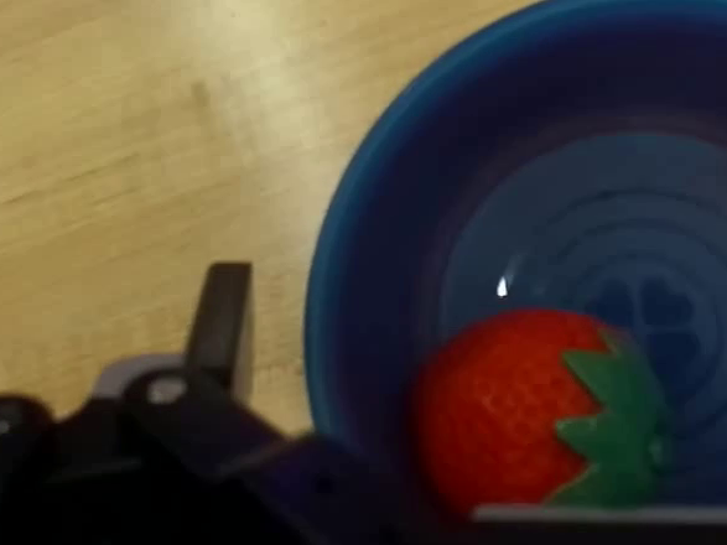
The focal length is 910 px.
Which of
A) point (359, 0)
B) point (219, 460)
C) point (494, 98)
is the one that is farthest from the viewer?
point (359, 0)

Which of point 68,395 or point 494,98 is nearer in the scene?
point 494,98

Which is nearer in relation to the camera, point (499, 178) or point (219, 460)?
point (219, 460)

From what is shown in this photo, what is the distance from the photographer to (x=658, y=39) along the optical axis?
13.2cm

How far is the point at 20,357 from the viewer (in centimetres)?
23.6

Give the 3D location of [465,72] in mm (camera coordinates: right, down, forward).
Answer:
(15, -30, 136)

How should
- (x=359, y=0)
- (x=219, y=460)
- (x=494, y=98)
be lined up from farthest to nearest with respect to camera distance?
1. (x=359, y=0)
2. (x=494, y=98)
3. (x=219, y=460)

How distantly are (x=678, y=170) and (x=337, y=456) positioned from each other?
8.5 centimetres

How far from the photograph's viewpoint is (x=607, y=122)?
147 mm

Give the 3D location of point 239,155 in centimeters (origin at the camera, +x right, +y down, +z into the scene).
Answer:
(-3.1, -3.0, 22.7)

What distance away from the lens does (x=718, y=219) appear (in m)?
0.151

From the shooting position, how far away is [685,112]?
0.142 m

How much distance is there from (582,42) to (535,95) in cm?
1.2

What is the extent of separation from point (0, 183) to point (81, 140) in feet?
0.084

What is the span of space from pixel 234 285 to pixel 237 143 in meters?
0.089

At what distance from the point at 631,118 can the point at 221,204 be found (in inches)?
4.47

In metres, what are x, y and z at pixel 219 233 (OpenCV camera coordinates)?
(-0.036, -0.010, 0.227)

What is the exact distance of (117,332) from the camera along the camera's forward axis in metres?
0.231

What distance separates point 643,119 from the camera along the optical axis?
0.477ft

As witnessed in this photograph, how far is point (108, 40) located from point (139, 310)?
0.235 ft

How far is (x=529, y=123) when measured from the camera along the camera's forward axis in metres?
0.149

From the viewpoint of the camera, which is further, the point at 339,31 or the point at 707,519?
the point at 339,31

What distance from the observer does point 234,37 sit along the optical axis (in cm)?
22.8
